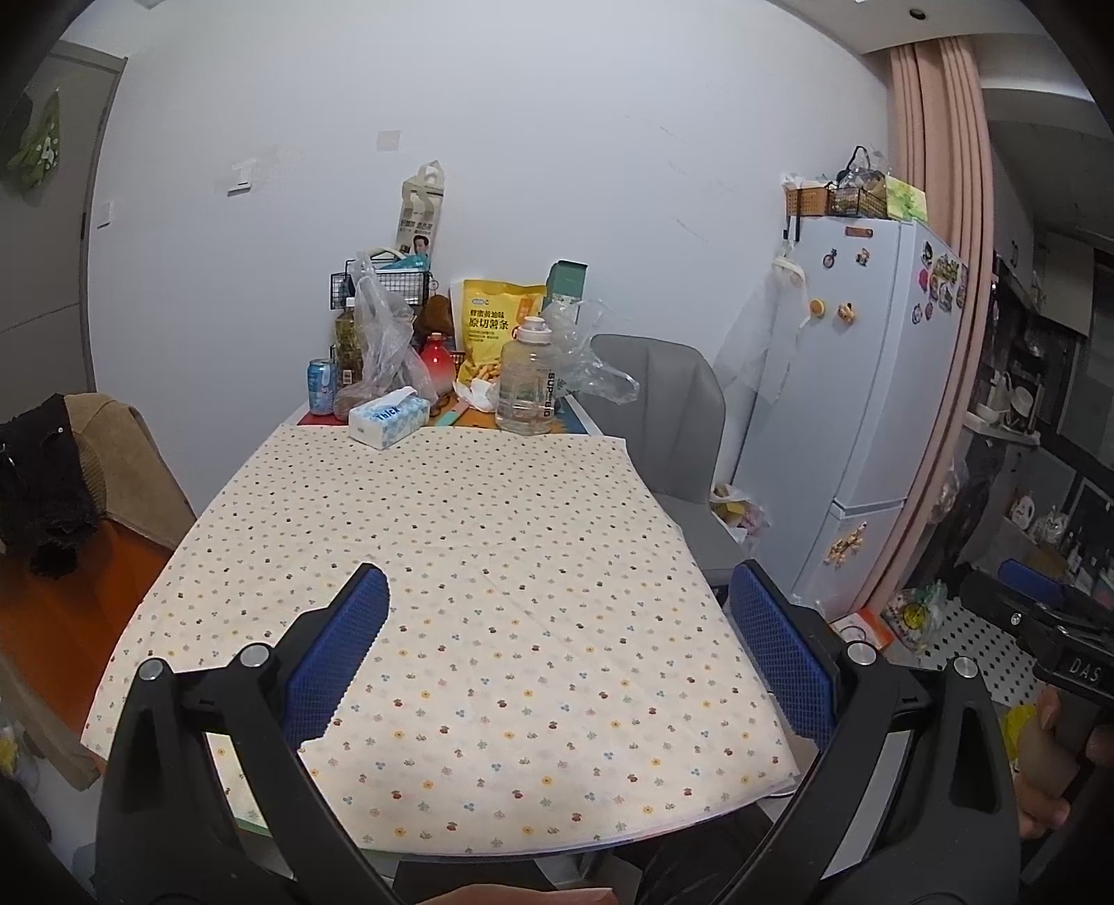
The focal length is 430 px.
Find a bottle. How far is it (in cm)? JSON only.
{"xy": [528, 359], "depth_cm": 80.4}
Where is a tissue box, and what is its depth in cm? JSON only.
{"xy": [377, 425], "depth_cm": 68.5}
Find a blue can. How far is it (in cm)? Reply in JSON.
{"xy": [319, 375], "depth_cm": 77.2}
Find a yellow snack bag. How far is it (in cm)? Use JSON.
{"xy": [496, 306], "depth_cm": 97.8}
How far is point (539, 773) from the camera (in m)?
0.26
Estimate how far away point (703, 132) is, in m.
1.04
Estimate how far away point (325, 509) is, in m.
0.52
